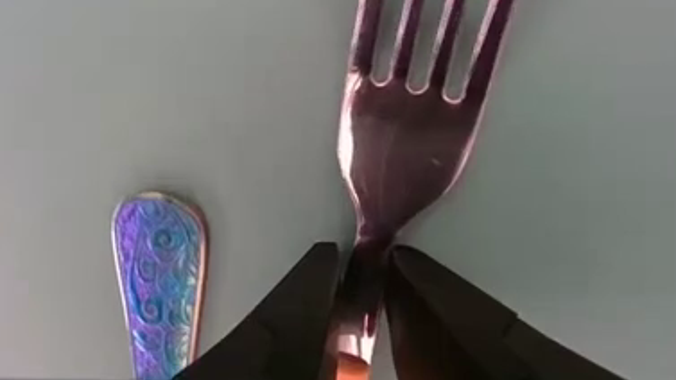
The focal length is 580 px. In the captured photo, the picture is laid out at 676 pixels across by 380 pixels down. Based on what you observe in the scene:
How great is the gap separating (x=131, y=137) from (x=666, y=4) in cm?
10.3

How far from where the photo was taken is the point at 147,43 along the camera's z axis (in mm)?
115

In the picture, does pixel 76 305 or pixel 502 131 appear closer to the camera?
pixel 502 131

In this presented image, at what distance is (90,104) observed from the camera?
0.12 meters

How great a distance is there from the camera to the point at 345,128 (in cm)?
10.8

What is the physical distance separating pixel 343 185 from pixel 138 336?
0.06 m

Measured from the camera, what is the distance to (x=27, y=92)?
0.12m

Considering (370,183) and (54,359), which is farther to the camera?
(54,359)

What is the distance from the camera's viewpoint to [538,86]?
105 mm

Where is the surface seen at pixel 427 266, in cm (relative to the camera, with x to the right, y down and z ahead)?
(1.4, 1.2, 9.4)

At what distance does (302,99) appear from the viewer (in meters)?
0.11

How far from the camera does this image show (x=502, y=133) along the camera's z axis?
108 mm

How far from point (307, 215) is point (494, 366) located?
0.06 meters

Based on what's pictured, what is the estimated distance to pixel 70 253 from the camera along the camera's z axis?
130mm

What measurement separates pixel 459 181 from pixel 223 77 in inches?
1.99

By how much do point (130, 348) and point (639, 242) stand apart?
11.0 centimetres

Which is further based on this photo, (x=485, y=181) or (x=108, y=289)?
(x=108, y=289)

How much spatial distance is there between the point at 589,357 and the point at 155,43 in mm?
106

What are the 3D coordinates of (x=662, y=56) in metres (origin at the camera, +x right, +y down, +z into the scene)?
(0.055, -0.023, 0.100)

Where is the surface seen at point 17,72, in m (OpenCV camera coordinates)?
(-0.070, -0.026, 0.122)

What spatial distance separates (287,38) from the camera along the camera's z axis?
11.0 centimetres
